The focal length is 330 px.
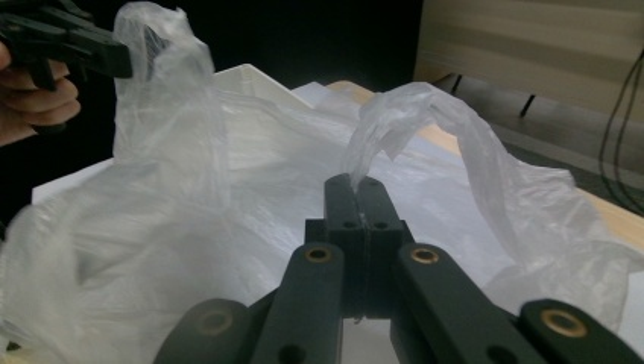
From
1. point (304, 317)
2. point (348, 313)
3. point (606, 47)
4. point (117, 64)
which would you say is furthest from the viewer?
point (606, 47)

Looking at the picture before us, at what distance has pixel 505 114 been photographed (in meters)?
1.749

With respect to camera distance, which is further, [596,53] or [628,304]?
[596,53]

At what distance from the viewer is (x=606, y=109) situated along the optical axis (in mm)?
1152

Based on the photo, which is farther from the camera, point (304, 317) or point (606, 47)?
point (606, 47)

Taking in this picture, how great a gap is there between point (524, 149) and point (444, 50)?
59.1 cm

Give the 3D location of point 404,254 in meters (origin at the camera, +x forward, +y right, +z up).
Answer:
(0.073, 0.019, -0.016)

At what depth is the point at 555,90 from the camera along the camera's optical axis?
1.251 m

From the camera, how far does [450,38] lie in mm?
1497

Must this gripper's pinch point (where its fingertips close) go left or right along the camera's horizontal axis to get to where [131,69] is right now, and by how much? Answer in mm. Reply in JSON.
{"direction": "left", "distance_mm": 136}

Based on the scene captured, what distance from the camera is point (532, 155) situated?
146.4 cm

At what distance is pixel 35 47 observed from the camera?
0.219 m

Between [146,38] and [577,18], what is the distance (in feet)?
4.602

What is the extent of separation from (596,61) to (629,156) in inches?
18.03

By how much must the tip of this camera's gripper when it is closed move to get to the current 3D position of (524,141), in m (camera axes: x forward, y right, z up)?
(1.433, 0.954, 0.203)

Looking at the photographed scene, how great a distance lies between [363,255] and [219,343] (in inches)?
1.65

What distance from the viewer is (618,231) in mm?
322

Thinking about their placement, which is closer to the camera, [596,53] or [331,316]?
[331,316]

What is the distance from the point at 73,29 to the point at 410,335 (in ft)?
0.936

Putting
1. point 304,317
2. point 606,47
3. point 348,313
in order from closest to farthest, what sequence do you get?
point 304,317
point 348,313
point 606,47

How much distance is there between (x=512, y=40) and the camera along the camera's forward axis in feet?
4.234

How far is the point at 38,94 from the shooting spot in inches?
11.42

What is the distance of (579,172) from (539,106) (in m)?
0.566

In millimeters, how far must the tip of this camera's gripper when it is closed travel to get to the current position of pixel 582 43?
1428

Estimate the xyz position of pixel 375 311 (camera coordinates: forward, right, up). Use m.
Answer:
(0.084, 0.014, -0.033)

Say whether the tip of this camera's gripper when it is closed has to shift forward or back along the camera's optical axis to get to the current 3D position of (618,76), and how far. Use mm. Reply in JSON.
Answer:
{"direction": "forward", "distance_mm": 969}

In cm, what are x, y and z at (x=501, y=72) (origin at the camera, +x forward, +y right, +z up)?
(138.1, 76.5, 46.9)
